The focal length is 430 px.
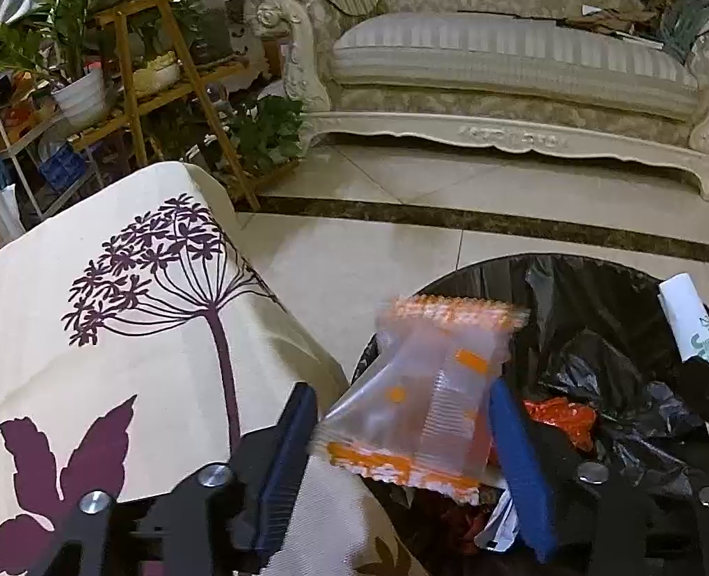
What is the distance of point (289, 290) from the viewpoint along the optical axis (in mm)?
1107

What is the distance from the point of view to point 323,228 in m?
1.276

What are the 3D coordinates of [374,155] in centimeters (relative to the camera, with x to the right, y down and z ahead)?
(6.9, -49.4, 154.0)

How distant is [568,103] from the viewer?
1165mm

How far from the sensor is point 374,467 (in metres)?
0.104

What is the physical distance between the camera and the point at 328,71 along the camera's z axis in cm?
134.4

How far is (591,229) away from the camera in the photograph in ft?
3.715

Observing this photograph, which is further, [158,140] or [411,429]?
[158,140]

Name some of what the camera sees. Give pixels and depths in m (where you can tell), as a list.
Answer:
- bin (469,277): 0.305 m
- tablecloth (14,334)

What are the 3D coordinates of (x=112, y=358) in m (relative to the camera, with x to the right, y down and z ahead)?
(-0.118, 0.034, 0.181)

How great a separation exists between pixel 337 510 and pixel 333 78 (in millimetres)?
1467

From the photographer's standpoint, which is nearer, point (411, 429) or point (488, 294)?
point (411, 429)

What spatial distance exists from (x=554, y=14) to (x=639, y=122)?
26.95 inches

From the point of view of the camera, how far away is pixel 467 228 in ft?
3.947

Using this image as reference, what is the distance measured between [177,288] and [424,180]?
1.279 metres

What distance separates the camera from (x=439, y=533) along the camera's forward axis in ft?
0.759

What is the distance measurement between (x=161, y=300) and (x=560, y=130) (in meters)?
1.402

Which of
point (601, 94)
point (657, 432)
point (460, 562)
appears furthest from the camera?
point (601, 94)
